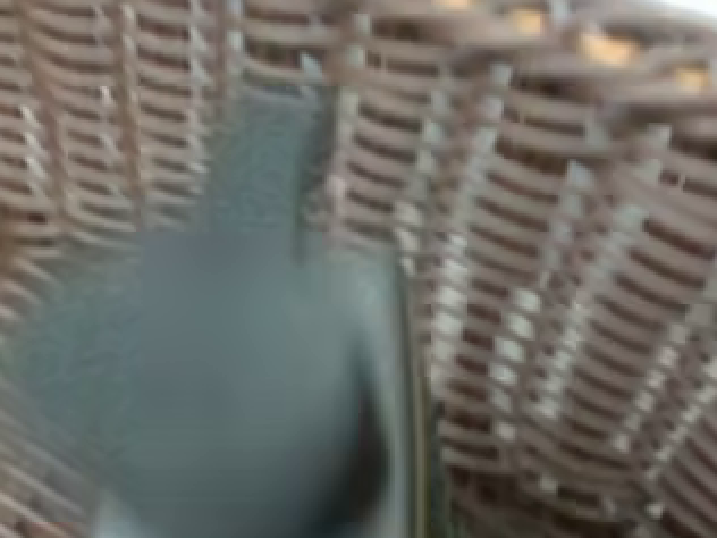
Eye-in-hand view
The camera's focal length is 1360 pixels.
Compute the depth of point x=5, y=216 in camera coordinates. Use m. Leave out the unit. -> 0.282
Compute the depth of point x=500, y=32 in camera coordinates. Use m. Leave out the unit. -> 0.193
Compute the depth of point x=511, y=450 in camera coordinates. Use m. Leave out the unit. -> 0.258
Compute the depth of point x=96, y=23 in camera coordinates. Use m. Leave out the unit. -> 0.228
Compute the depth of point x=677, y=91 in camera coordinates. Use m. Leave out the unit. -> 0.188
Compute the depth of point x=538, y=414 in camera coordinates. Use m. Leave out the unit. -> 0.248
